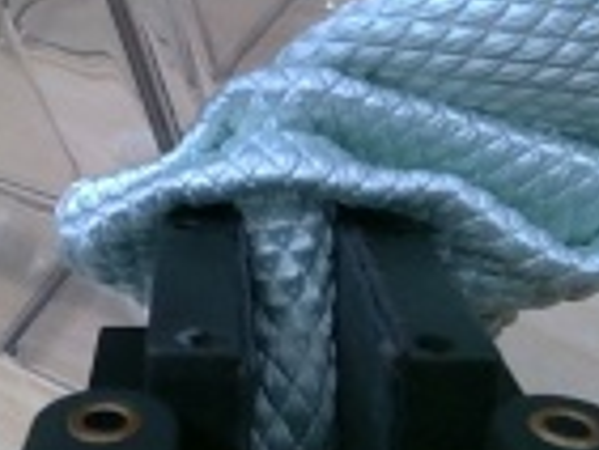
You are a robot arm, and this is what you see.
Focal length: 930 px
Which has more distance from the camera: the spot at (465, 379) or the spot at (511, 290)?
the spot at (511, 290)
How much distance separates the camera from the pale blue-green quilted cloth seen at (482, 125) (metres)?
approx. 0.098 m
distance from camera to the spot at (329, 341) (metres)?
approx. 0.092 m
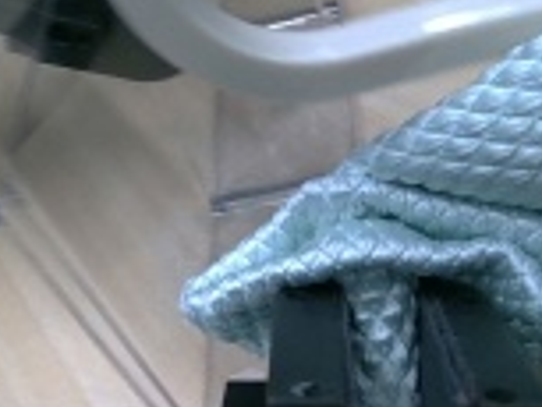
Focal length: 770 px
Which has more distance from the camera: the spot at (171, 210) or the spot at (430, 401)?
the spot at (171, 210)
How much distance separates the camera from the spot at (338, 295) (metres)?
approx. 0.092 m
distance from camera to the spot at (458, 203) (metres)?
approx. 0.095 m
